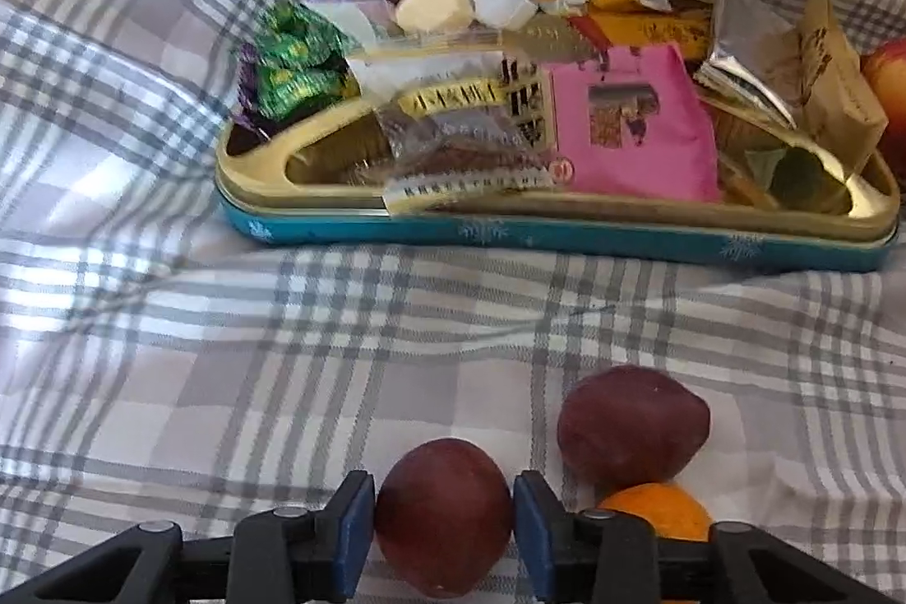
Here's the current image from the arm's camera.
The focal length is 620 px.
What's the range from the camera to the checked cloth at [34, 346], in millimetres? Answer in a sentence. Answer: Seen from the camera, the checked cloth at [34, 346] lies at a depth of 217 mm.
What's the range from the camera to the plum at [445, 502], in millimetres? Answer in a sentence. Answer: Seen from the camera, the plum at [445, 502] lies at a depth of 150 mm.
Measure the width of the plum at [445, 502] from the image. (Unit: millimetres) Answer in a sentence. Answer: Measured across, the plum at [445, 502] comes to 36 mm.
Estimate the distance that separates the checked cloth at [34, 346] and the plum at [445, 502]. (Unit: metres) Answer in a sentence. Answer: As the crow flies, the checked cloth at [34, 346] to the plum at [445, 502] is 0.19 m.
